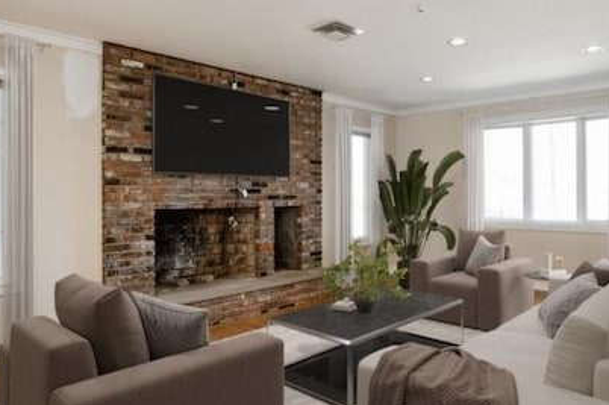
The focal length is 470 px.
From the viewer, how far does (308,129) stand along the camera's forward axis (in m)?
5.67

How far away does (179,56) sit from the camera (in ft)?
14.8

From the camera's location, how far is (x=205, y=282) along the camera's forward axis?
511 centimetres

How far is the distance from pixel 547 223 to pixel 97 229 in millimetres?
4803

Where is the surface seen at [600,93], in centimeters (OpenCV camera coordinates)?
(334, -123, 483)

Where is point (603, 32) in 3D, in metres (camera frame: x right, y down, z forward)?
(2.32, -1.32, 3.31)

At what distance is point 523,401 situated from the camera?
1.45 m

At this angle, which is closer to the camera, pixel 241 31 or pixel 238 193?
pixel 241 31

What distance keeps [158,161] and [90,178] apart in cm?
55

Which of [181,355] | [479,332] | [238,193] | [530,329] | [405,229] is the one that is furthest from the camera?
[405,229]

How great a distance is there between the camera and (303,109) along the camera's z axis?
562cm

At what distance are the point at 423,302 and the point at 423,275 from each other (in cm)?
98

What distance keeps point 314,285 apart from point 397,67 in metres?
2.59

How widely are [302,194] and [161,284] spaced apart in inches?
71.0

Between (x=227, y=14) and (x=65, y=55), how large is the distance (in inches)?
60.7

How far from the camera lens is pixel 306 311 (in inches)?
132

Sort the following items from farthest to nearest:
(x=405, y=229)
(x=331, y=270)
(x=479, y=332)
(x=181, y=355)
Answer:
1. (x=405, y=229)
2. (x=479, y=332)
3. (x=331, y=270)
4. (x=181, y=355)

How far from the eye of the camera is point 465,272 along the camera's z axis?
4.47 meters

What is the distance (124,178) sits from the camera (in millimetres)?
4309

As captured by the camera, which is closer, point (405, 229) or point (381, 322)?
point (381, 322)

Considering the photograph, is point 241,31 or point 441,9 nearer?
point 441,9

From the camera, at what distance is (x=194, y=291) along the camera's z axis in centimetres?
462

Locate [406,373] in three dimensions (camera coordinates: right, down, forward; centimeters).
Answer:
(37, 61, 165)
